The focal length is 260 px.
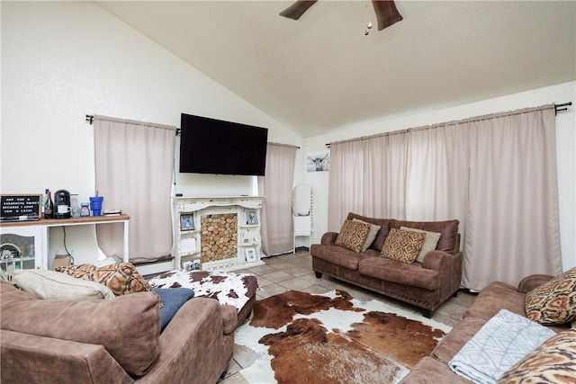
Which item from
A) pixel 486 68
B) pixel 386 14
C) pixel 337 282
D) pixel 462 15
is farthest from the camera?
pixel 337 282

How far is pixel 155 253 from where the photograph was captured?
11.9 ft

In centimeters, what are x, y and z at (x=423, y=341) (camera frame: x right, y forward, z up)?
(112, 217, -124)

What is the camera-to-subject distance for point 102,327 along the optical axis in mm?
905

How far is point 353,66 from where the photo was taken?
10.4 feet

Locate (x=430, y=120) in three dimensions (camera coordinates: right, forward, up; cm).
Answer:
(198, 363, 100)

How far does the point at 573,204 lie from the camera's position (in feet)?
8.72

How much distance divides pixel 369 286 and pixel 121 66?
165 inches

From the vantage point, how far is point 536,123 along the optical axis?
9.14 ft

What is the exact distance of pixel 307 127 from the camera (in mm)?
5027

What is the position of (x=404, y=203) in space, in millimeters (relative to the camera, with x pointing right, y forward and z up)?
(1710, 3844, -172)

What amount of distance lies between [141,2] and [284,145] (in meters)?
2.89

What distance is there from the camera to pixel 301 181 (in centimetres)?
552

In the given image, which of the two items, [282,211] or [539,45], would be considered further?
[282,211]

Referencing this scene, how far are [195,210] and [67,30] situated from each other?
104 inches

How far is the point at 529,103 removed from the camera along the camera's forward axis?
2.87 metres

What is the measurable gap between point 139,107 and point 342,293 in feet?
11.8

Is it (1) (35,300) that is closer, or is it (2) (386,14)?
(1) (35,300)

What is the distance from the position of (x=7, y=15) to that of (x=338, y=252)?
14.9 ft

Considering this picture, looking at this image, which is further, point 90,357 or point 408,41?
point 408,41

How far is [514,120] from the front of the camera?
2920mm

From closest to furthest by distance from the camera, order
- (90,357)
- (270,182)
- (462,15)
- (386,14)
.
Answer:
1. (90,357)
2. (386,14)
3. (462,15)
4. (270,182)

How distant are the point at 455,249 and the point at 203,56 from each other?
409cm
